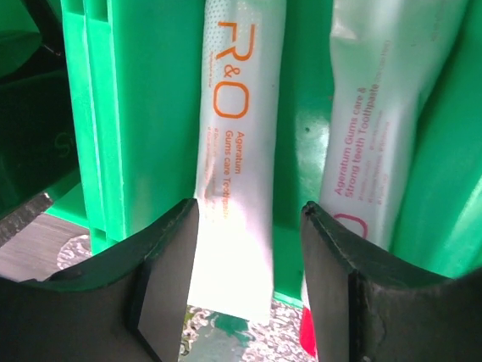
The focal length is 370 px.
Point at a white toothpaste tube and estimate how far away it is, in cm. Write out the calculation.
Position in the image: (238, 125)
Endpoints: (199, 134), (275, 139)
Apparent size = √((275 − 199)² + (139 − 134)²) = 76 px
Physical size ≈ 2.9 cm
Distance = focal length × physical size ÷ apparent size = 370 × 2.9 ÷ 76 = 14.1 cm
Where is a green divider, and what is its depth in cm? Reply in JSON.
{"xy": [304, 82], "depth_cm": 15.9}
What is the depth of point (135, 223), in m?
0.140
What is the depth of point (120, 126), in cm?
11.7
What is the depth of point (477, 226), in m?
0.099
